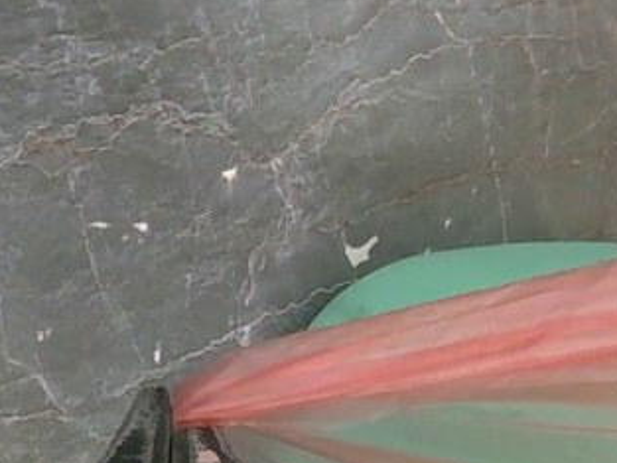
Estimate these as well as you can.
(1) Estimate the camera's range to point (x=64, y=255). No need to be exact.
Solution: 0.19 meters
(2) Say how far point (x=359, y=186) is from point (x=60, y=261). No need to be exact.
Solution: 0.08 meters
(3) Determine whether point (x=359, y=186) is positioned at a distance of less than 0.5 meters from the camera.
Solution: Yes
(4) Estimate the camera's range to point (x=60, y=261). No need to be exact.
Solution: 0.19 meters
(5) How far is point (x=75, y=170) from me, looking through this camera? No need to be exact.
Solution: 0.19 meters
